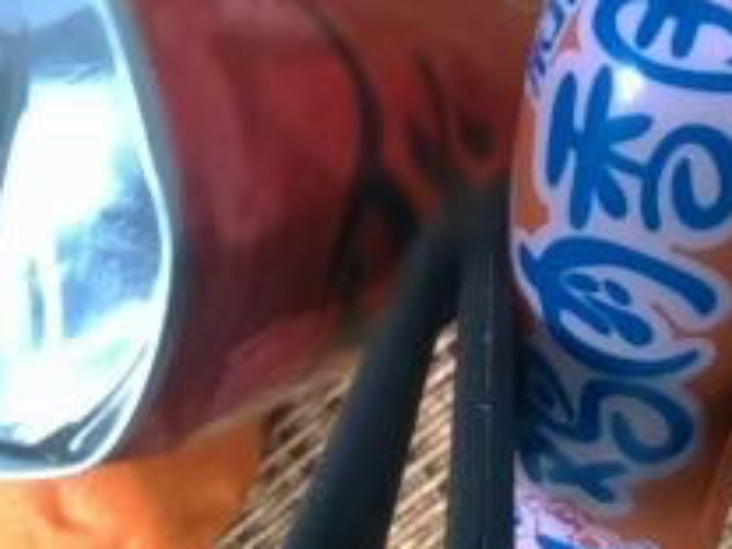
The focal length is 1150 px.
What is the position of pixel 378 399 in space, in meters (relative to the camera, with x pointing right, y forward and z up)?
(0.001, 0.098, -0.011)

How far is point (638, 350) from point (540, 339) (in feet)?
0.034

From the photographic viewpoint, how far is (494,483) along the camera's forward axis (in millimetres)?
89

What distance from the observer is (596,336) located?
102 mm

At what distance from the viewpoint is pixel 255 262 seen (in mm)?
106

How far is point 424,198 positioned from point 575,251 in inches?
1.32

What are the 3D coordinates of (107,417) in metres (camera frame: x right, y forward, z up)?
(-0.022, 0.103, -0.012)

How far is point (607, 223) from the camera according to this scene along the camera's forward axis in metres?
0.095

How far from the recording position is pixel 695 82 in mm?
87

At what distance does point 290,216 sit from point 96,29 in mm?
24

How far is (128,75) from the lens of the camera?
95 millimetres

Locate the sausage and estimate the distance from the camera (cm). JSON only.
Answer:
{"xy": [656, 269], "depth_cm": 9.5}

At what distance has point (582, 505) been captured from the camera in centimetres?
11.4

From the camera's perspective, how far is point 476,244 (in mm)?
113
